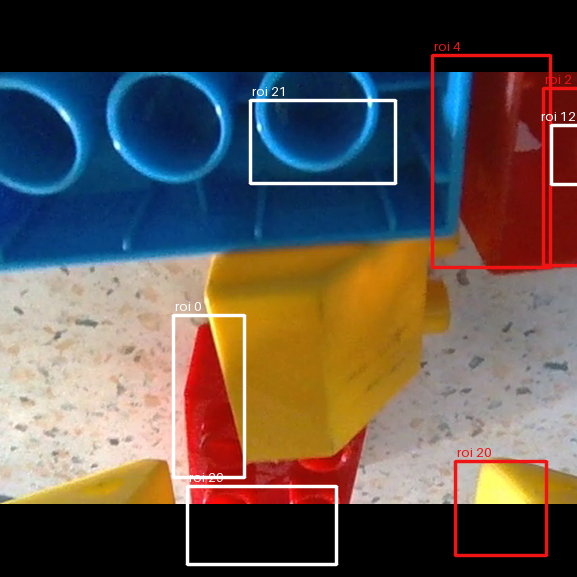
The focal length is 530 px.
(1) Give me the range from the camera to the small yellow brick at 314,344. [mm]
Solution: around 65 millimeters
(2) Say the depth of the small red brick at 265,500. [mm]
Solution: around 101 millimeters
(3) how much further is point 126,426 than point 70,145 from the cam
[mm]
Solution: around 55 millimeters
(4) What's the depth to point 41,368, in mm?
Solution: around 110 millimeters
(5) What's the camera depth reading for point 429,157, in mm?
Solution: around 62 millimeters
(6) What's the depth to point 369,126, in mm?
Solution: around 57 millimeters
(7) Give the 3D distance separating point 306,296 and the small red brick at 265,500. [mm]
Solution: around 57 millimeters
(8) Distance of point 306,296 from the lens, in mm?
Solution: around 61 millimeters
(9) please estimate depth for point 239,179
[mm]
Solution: around 73 millimeters
